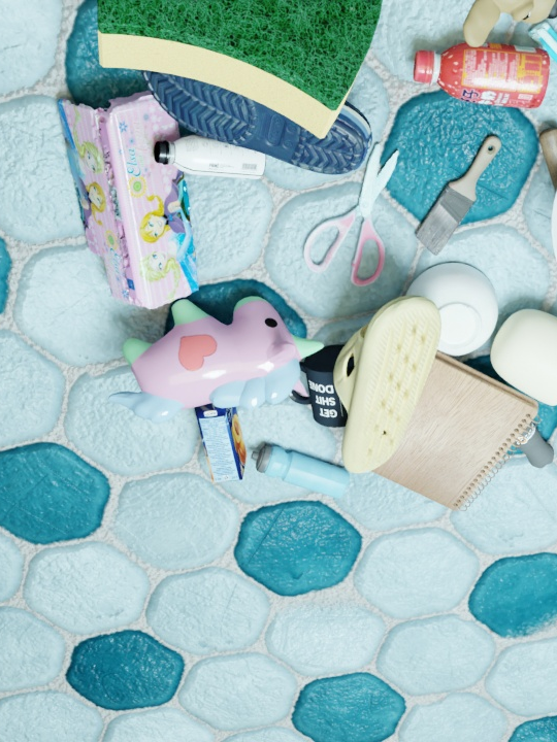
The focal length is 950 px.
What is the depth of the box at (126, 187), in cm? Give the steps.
Endpoints: (115, 98), (158, 307)
True size ≈ 23.8 cm
Apparent size = √((158 − 115)² + (307 − 98)²) = 213 px
Distance = focal length × true size / apparent size = 950 × 23.8 / 213 = 106.2 cm
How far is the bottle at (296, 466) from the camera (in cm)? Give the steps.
Endpoints: (254, 454), (348, 486)
True size ≈ 12.9 cm
Apparent size = √((348 − 254)² + (486 − 454)²) = 99 px
Distance = focal length × true size / apparent size = 950 × 12.9 / 99 = 123.8 cm
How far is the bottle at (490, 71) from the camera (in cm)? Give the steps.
Endpoints: (414, 64), (548, 80)
True size ≈ 14.1 cm
Apparent size = √((548 − 414)² + (80 − 64)²) = 135 px
Distance = focal length × true size / apparent size = 950 × 14.1 / 135 = 99.2 cm
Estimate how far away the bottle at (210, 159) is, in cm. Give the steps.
Endpoints: (154, 149), (265, 164)
True size ≈ 11.9 cm
Apparent size = √((265 − 154)² + (164 − 149)²) = 112 px
Distance = focal length × true size / apparent size = 950 × 11.9 / 112 = 100.9 cm
